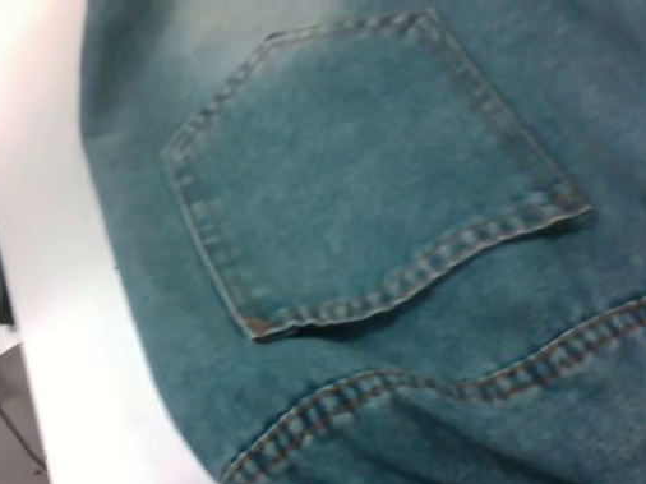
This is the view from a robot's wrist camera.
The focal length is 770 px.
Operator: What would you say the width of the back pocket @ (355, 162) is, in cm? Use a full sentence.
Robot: The back pocket @ (355, 162) is approximately 11.7 cm in width.
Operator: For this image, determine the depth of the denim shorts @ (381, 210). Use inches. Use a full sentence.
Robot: In this image, the depth of the denim shorts @ (381, 210) is roughly 10.3 in.
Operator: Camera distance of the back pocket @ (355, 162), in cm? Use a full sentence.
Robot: In camera coordinates, the back pocket @ (355, 162) has a depth of 27.5 cm.
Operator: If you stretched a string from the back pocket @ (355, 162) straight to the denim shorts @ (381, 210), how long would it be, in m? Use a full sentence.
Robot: The vector from the back pocket @ (355, 162) to the denim shorts @ (381, 210) has a length of 0.024 m.
